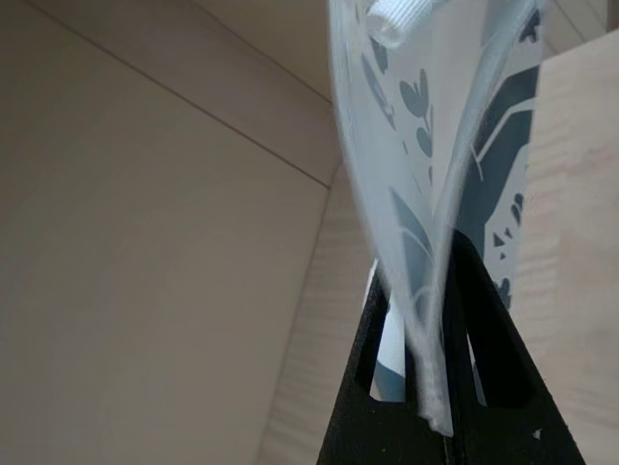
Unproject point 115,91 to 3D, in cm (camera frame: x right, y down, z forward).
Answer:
(-13.6, -10.0, 41.2)

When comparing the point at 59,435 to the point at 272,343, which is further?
the point at 272,343

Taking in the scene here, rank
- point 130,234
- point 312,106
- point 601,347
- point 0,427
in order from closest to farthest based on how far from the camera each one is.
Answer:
point 601,347, point 0,427, point 130,234, point 312,106

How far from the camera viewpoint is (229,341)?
0.421m

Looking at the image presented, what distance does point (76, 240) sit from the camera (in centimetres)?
38.3

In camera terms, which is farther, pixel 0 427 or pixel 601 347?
pixel 0 427

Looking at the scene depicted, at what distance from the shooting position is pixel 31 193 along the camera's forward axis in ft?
1.235

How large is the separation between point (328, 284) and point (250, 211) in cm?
8.6

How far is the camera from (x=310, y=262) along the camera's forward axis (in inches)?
18.45

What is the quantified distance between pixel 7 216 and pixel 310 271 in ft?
0.707

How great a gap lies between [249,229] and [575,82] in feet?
0.855

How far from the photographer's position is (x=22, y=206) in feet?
1.222

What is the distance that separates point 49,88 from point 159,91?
72mm

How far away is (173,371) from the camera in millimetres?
396

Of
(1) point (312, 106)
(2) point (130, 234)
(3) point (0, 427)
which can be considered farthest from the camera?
(1) point (312, 106)

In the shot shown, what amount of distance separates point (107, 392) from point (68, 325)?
0.051 m

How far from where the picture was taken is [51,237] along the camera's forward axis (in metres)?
0.377

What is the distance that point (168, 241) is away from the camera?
41.1 cm

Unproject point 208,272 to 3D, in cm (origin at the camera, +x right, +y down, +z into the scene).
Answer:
(-7.4, 3.1, 42.1)

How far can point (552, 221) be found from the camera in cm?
28.8

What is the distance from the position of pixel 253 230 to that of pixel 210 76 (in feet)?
0.417

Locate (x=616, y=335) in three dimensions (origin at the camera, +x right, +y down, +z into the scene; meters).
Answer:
(0.141, 0.047, 0.231)

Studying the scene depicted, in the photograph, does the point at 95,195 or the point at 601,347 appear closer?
the point at 601,347
